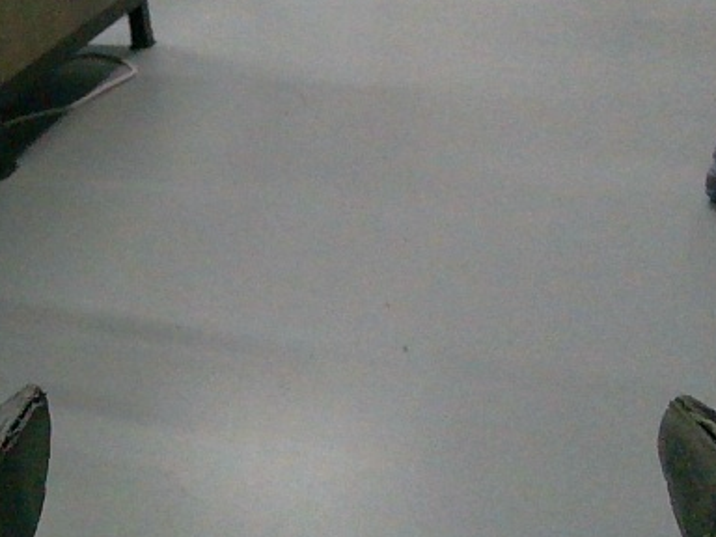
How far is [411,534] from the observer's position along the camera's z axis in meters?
0.685

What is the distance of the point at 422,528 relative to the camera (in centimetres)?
68.9

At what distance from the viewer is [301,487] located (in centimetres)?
71.8

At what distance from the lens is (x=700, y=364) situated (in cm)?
89.0

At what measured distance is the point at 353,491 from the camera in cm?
71.8
